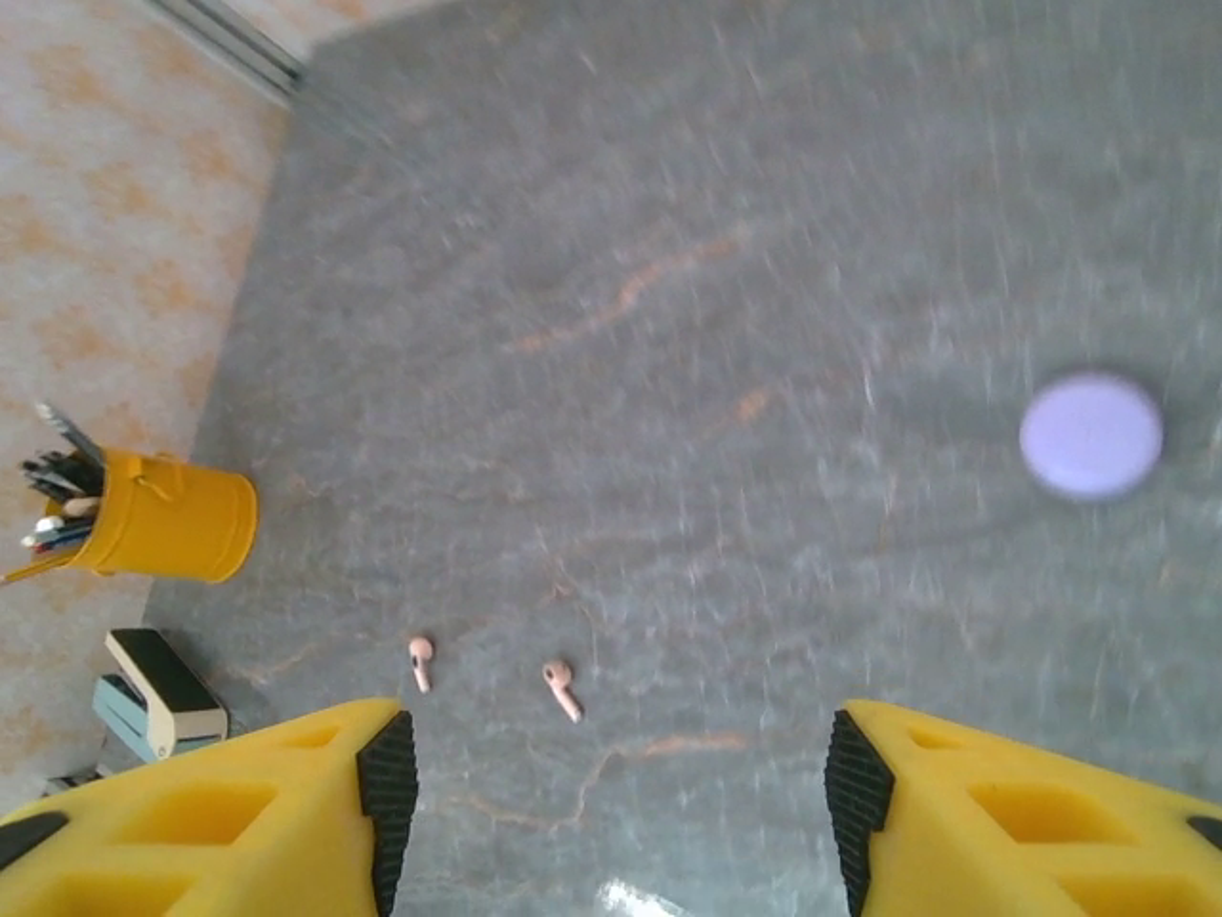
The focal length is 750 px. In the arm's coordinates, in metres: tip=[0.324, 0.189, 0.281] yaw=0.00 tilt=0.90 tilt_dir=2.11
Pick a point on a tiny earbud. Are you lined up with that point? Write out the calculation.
Tiny earbud: pixel (560, 688)
Spot straight below the gripper: (969, 688)
Error right in the image ≈ -0.205 m
Error up in the image ≈ -0.001 m
Image right, in the arm's axes = (cos(yaw), sin(yaw)) = (cos(0.00), sin(0.00)) = (1.000, 0.000)
Image up, in the arm's axes = (-sin(yaw), cos(yaw)) = (0.000, 1.000)
Move = error right × image right + error up × image up = -0.205 × (1.000, 0.000) + (-0.001) × (0.000, 1.000) = (-0.205, -0.001) m
New position = tip + move = (0.324, 0.189) + (-0.205, -0.001) = (0.119, 0.188) m
Length of the move = √((-0.205)² + (-0.001)²) = 0.205 m
Lined up (within 0.02 m)? 0.205 ≥ 0.02, so no
